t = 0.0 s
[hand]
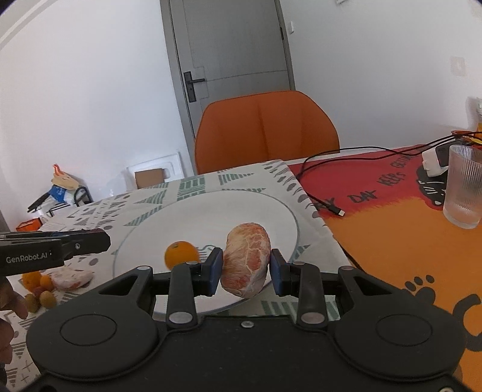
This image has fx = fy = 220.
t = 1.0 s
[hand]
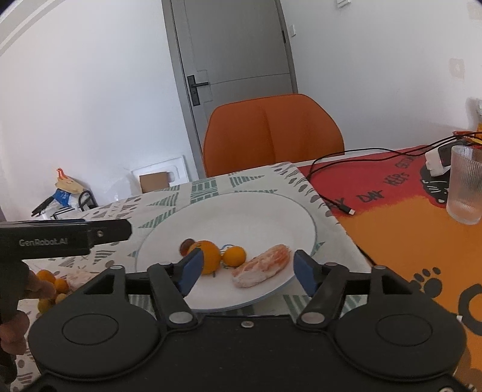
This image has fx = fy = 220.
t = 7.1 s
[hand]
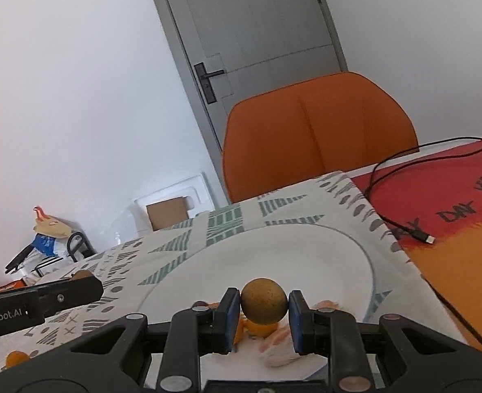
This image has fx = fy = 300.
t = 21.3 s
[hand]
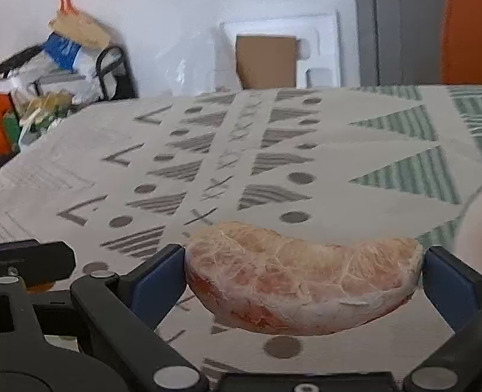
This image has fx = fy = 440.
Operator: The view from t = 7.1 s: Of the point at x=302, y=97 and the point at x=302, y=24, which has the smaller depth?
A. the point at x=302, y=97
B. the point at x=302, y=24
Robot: A
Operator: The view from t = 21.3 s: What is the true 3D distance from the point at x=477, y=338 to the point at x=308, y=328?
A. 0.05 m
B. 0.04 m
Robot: A
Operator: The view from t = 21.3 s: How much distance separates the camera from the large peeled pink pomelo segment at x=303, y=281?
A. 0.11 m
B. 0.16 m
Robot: A
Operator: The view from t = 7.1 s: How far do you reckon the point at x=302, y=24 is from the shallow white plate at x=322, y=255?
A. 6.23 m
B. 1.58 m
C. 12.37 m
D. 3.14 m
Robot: B
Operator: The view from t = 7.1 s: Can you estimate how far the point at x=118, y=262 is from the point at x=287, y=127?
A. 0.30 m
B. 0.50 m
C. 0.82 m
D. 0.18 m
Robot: B
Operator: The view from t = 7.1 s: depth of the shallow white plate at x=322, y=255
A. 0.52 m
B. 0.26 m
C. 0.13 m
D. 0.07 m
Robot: B
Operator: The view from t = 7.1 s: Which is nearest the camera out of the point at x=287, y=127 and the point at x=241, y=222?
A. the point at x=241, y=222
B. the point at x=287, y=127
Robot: A
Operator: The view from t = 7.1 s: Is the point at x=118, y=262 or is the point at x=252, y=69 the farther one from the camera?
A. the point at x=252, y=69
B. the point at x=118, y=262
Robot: A
